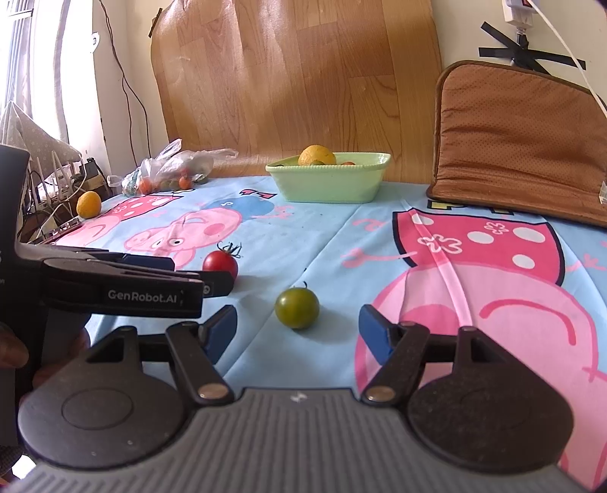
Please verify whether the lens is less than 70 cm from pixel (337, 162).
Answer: Yes
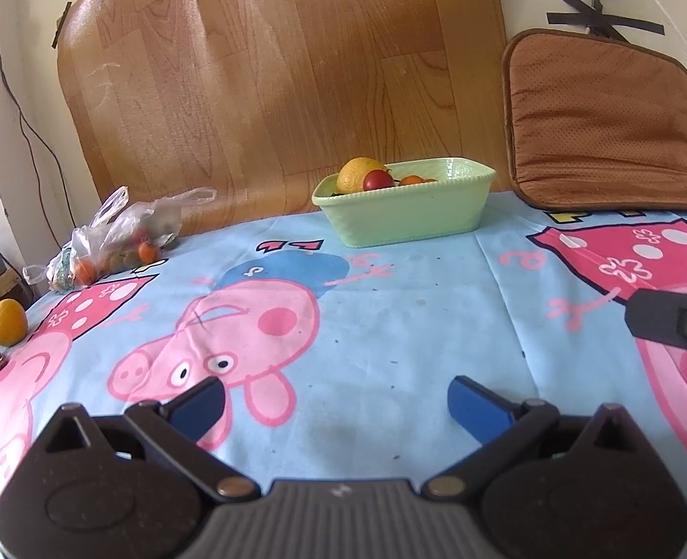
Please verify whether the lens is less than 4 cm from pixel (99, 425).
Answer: No
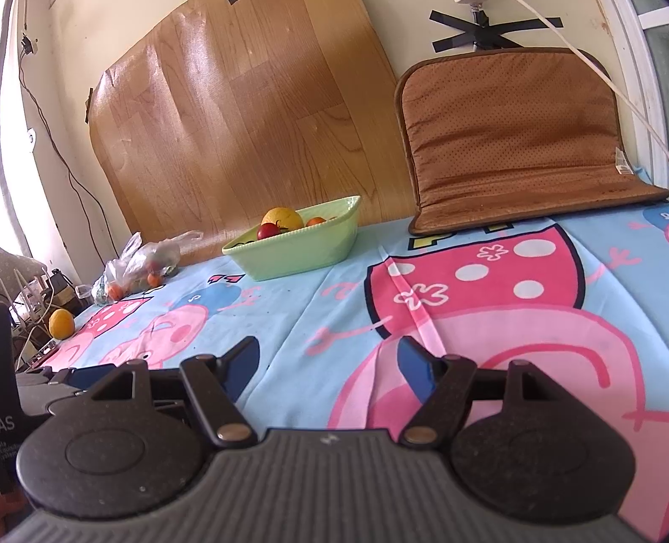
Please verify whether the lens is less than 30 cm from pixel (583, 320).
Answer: Yes
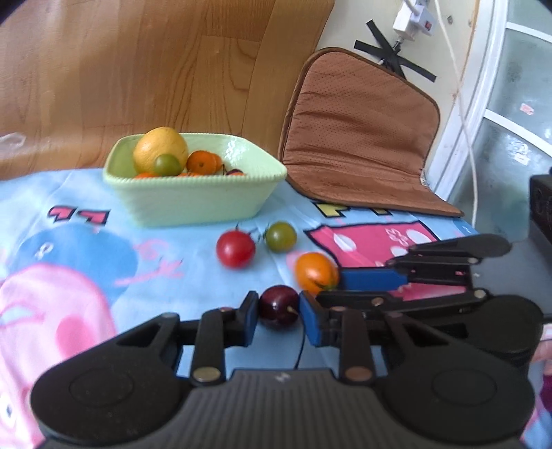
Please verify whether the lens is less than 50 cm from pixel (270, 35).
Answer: Yes
